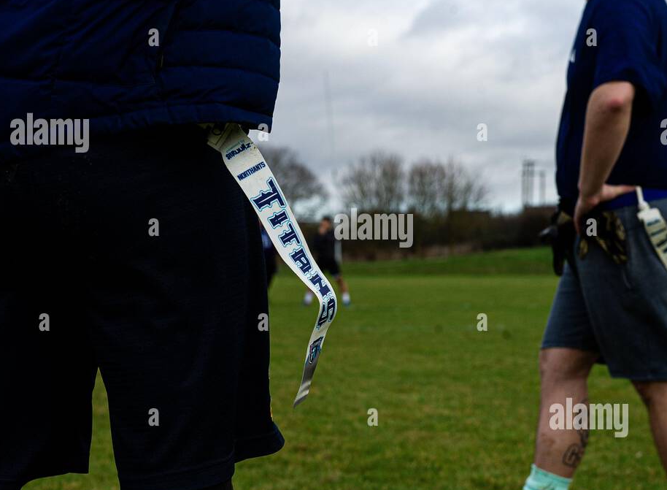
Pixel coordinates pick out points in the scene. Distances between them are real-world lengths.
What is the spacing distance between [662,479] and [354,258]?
5727 centimetres

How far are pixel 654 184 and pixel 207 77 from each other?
1804mm

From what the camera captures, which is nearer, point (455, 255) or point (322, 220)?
point (322, 220)

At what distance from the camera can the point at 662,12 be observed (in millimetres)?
2673

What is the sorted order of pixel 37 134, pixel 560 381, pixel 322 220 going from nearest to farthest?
pixel 37 134, pixel 560 381, pixel 322 220

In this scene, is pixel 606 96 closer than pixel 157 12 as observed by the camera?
No

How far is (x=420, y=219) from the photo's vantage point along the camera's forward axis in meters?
61.9

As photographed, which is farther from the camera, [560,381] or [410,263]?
[410,263]

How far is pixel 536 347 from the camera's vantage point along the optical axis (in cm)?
983

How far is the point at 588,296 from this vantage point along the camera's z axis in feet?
9.12

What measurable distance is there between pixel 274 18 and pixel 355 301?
59.3 feet

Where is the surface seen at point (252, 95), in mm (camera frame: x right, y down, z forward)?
(-141, -263, 1490)

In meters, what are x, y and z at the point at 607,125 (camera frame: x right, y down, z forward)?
(0.84, -0.36, 2.53)

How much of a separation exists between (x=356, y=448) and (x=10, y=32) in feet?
12.3

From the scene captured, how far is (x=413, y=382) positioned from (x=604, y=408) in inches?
67.9

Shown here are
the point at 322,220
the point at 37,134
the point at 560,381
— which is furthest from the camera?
the point at 322,220

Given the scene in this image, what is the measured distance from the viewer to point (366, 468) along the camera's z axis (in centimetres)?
436

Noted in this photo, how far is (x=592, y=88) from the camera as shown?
110 inches

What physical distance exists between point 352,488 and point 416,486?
31cm

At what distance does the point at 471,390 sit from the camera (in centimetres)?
675

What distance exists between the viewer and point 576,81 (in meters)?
2.85

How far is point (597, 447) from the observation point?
4802mm

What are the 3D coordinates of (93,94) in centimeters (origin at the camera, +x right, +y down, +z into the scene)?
(-39, -25, 140)
